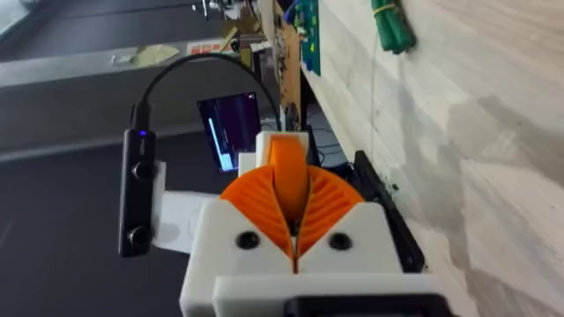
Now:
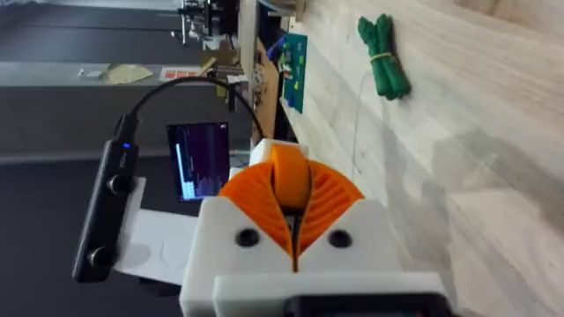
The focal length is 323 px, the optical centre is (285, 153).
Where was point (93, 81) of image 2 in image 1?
[125, 66]
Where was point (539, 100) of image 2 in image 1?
[537, 39]
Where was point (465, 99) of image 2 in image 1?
[467, 45]
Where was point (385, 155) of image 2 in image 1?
[397, 111]
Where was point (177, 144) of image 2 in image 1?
[210, 119]
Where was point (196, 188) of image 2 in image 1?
[232, 160]
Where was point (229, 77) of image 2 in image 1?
[252, 45]
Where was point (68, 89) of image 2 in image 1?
[104, 76]
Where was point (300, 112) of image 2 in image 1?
[318, 74]
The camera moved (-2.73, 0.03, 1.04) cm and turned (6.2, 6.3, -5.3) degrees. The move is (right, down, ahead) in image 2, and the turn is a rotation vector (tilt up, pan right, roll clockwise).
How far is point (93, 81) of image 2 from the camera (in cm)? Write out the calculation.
Same point in image 1: (125, 66)
Lens distortion: small
Without the rotation = (125, 66) rotated by (-6.2, -6.3, 5.3) degrees = (91, 82)
Parallax in x = 91 − 93 = -2 px, too small to triangulate
Estimated depth ≈ 311.1 cm
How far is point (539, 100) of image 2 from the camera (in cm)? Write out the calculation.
Same point in image 1: (537, 39)
Lens distortion: small
Without the rotation = (537, 39) rotated by (-6.2, -6.3, 5.3) degrees = (485, 103)
Parallax in x = 485 − 539 = -54 px
Pixels from centre = 485 − 285 = 200 px
Depth = (focal length × move right − pixels from centre × move ahead) ÷ parallax = (323 × (-2.73) − 200 × 1.04) ÷ (-54) = (-881.79 − 208) ÷ (-54) = -1089.79 ÷ (-54) = 20.2 cm
